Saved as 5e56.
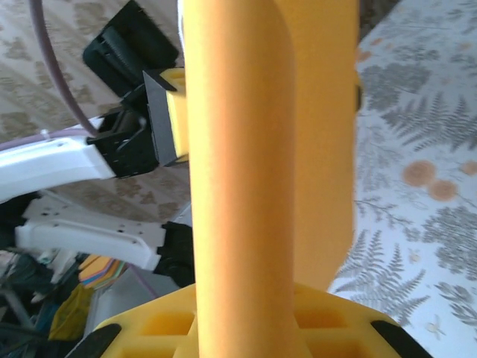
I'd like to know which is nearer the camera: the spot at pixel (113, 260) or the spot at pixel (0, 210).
The spot at pixel (0, 210).
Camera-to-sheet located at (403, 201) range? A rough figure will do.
~38 cm.
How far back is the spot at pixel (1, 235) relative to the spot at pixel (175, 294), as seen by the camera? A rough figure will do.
~29 cm.
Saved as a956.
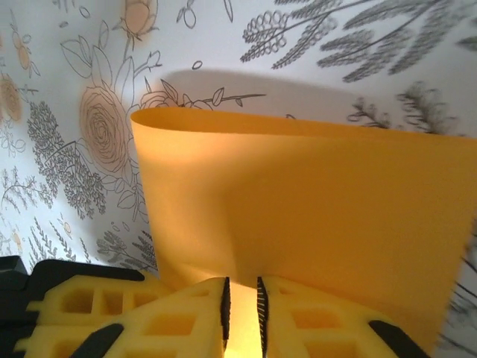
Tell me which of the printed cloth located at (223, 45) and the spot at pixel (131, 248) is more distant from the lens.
The spot at pixel (131, 248).
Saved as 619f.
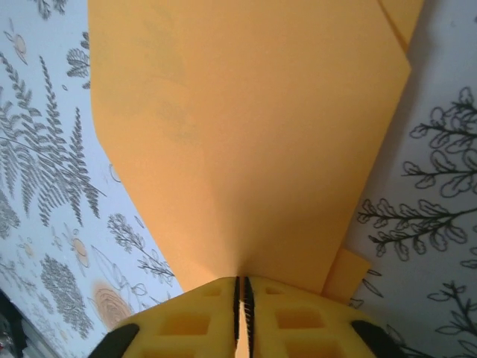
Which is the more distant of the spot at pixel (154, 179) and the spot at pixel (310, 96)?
The spot at pixel (154, 179).
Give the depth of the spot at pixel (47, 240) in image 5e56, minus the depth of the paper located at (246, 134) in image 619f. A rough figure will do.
32 cm.
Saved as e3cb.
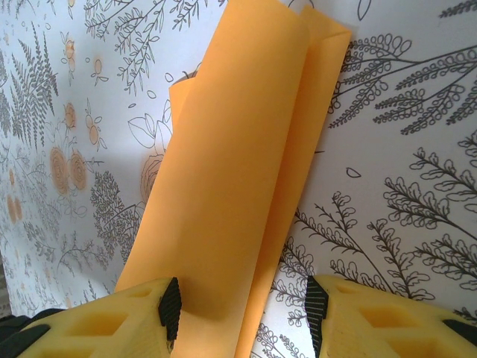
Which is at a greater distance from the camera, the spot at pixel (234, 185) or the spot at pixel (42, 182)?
The spot at pixel (42, 182).
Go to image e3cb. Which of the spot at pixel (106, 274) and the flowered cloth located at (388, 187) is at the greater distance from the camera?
The spot at pixel (106, 274).
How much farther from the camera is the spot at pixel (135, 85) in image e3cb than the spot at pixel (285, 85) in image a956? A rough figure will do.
7 cm.
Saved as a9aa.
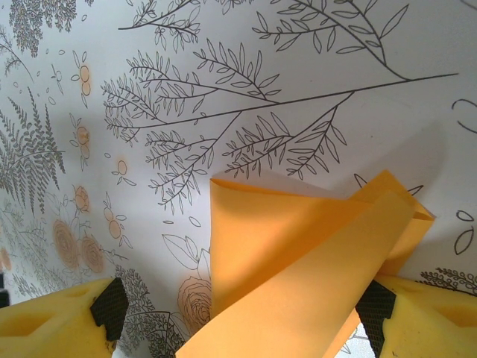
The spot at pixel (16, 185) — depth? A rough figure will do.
~27 cm.
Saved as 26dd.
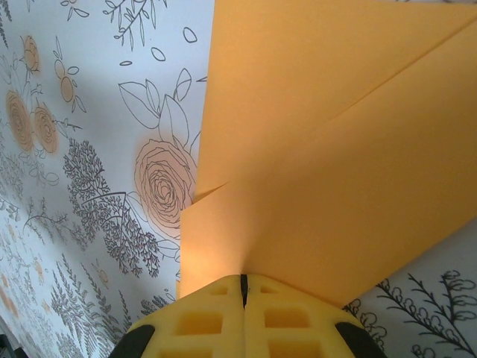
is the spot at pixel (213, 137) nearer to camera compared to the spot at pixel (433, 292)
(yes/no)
No.
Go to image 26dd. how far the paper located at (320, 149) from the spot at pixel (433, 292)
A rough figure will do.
~4 cm.
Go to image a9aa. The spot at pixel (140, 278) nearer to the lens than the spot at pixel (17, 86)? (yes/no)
Yes.
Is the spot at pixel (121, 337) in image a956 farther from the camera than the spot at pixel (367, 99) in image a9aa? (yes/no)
No.
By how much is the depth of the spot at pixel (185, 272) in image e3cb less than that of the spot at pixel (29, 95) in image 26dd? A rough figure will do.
7 cm.
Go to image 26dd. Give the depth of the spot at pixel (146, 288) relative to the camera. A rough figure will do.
~14 cm.
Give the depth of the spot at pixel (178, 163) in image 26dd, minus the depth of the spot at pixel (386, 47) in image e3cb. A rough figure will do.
3 cm.
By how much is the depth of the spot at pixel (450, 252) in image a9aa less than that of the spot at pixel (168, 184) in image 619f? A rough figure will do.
2 cm.
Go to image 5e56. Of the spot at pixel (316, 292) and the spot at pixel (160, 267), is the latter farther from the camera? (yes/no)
Yes.
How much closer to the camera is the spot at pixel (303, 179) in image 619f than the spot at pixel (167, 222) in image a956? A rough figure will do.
3 cm.
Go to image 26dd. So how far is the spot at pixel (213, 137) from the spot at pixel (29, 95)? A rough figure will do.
~14 cm.
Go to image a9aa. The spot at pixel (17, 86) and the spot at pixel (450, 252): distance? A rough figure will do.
~29 cm.
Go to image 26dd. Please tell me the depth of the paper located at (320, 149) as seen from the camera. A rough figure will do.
~7 cm.
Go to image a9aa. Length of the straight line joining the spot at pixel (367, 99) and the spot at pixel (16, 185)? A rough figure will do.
~31 cm.
